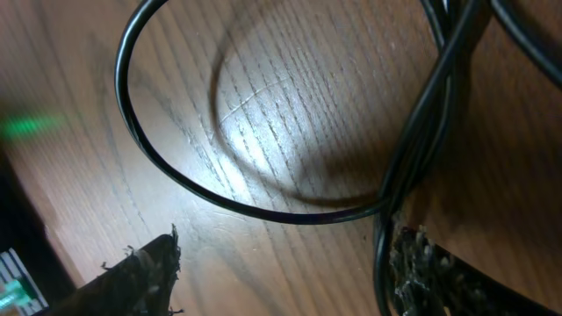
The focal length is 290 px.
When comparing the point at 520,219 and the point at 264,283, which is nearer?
the point at 520,219

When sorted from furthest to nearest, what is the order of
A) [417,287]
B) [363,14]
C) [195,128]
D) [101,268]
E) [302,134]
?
[101,268] > [195,128] > [302,134] > [363,14] > [417,287]

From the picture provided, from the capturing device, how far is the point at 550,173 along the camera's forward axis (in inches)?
3.65

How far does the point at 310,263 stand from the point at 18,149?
0.238m

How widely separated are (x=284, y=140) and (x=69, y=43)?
0.466ft

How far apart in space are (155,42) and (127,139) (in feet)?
0.200

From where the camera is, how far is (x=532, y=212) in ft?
0.321

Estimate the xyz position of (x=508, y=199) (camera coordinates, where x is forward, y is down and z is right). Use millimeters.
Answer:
(99, 15, 81)

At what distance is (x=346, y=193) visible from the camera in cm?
12.3

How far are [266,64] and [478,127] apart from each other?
8.3 centimetres

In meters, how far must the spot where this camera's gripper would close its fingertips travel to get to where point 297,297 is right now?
0.069

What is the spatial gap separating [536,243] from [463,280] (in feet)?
0.210

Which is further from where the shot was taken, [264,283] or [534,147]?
[264,283]

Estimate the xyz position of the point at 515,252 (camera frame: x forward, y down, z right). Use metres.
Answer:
(0.103, 0.035, 0.087)

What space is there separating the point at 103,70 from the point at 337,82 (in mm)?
133

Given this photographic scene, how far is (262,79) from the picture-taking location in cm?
12.3

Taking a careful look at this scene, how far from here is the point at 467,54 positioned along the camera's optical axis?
92 mm

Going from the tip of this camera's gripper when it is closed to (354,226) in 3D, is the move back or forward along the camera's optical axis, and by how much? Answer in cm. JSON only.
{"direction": "forward", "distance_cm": 3.1}

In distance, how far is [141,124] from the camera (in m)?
0.160

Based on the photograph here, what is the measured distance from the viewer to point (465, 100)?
3.79 inches

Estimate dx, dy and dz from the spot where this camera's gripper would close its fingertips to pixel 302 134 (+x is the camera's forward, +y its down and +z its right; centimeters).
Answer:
(2.9, -4.4, 1.1)

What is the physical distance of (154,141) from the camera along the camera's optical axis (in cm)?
16.0

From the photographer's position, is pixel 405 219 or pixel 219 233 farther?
pixel 219 233

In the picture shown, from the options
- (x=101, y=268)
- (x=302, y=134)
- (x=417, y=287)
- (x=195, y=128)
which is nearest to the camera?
(x=417, y=287)

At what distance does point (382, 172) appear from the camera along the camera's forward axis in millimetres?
114

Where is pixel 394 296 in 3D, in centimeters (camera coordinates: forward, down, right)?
(12.6, 6.3, 5.2)

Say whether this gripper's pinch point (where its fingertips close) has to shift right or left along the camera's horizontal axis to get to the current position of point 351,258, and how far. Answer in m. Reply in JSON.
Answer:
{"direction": "right", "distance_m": 0.034}
